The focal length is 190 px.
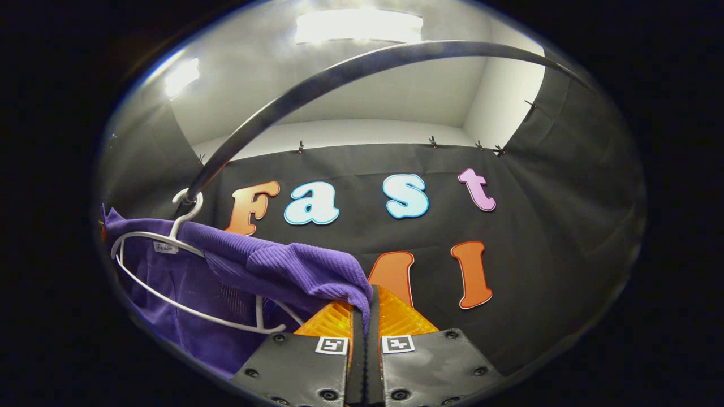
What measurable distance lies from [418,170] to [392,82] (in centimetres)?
130.9

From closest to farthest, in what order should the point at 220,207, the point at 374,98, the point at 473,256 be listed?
the point at 473,256 < the point at 220,207 < the point at 374,98

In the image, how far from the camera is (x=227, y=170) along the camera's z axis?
893mm

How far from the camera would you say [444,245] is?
629 mm

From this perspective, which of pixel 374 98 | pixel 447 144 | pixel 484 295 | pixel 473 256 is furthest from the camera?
pixel 374 98

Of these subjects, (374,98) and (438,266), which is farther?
(374,98)

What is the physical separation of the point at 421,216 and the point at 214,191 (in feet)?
3.672

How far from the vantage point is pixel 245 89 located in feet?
3.765

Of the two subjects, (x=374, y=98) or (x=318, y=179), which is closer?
(x=318, y=179)

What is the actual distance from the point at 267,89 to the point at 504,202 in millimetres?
2183

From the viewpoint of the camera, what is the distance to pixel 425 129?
176.6cm

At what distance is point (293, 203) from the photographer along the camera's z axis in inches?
29.74

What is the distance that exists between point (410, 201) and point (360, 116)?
1.562 m

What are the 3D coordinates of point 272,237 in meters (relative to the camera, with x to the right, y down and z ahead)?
(-0.368, 0.137, 0.665)

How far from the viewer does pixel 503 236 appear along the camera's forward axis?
25.15 inches

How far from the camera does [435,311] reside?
482 mm

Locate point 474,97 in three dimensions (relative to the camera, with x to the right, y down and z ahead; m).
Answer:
(1.274, -1.447, 1.436)

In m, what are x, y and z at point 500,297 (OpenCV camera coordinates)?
(0.535, 0.395, 0.476)

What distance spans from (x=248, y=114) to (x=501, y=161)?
2450 mm

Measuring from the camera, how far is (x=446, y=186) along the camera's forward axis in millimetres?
800

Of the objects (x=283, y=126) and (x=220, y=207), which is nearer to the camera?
(x=220, y=207)

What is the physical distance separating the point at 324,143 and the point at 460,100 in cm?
162.8

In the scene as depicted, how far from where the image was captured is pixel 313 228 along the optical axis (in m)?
0.689
